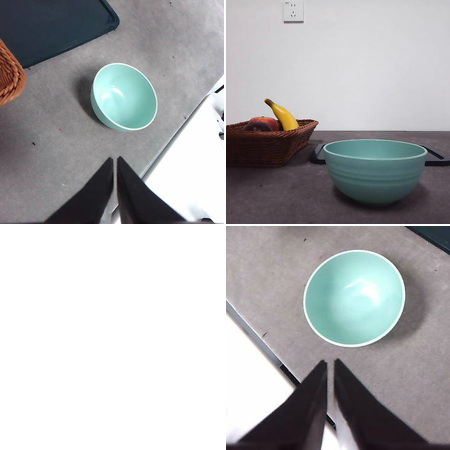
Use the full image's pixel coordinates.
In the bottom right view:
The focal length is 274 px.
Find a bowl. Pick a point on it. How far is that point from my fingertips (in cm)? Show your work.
Where the fingertips would meet: pixel (331, 368), depth ≈ 12.3 cm
Bowl: pixel (354, 297), depth ≈ 37.7 cm
Ahead = object depth − fingertip depth = 37.7 − 12.3 = 25.4 cm
Right of the fingertips ≈ 3.4 cm
Down from the fingertips ≈ -3.7 cm
Distance = √(ahead² + right² + down²) = √(25.4² + 3.4² + (-3.7)²) = 25.9 cm
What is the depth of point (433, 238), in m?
0.365
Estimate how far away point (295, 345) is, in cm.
37.8
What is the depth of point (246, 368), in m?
0.386
